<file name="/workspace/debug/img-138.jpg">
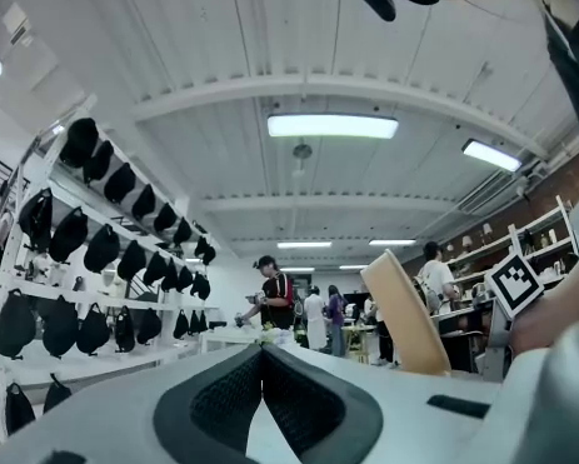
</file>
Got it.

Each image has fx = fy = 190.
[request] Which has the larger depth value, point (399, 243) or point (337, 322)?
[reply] point (399, 243)
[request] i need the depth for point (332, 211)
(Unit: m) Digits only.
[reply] 3.72
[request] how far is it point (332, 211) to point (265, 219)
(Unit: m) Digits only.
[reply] 1.32
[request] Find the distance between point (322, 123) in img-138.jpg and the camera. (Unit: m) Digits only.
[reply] 1.56
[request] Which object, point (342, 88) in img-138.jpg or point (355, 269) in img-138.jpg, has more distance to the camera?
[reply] point (355, 269) in img-138.jpg
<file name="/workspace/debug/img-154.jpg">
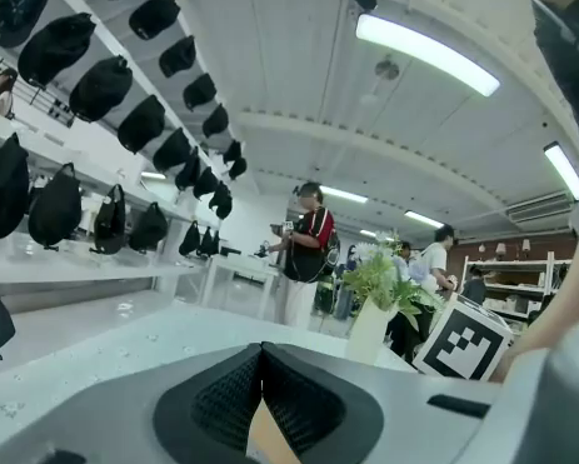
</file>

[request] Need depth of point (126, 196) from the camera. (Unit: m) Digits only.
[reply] 0.69
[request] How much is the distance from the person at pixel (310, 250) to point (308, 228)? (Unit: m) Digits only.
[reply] 0.20
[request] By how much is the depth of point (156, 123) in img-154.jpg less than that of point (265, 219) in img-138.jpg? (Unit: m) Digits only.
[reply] 3.29
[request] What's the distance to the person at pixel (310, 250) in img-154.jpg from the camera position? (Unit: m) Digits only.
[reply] 1.67
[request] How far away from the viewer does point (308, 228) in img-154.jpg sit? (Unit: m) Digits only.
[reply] 1.69
